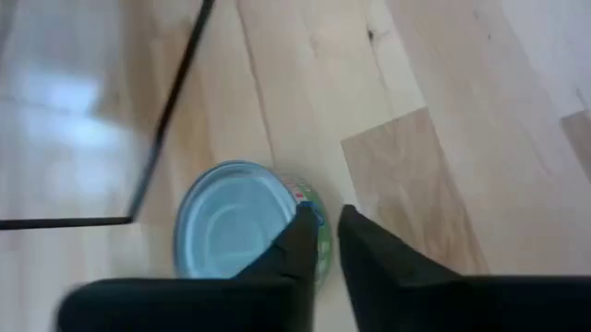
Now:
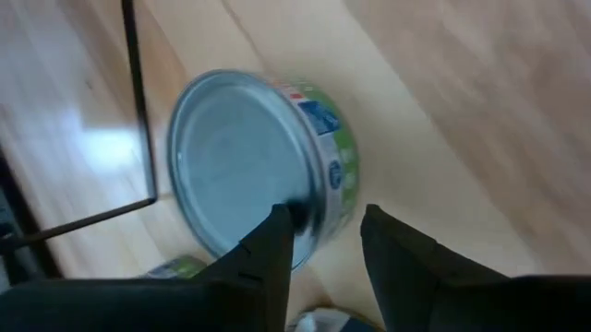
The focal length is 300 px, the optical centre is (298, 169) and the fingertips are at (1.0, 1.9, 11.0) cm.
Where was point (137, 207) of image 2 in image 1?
[109, 223]
